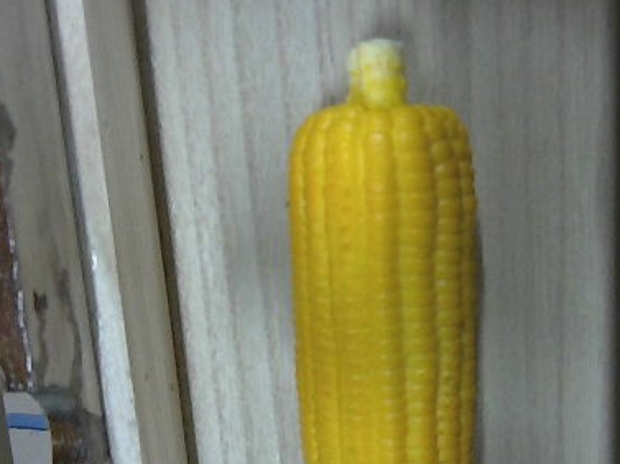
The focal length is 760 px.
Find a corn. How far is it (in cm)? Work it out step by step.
Position in the image: (384, 201)
Edges: (296, 345), (473, 339)
Apparent size = √((473 − 296)² + (345 − 339)²) = 177 px
True size ≈ 4.7 cm
Depth = focal length × true size ÷ apparent size = 760 × 4.7 ÷ 177 = 20.2 cm
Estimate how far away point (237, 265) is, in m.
0.23
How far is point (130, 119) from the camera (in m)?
0.21
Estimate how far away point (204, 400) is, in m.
0.24
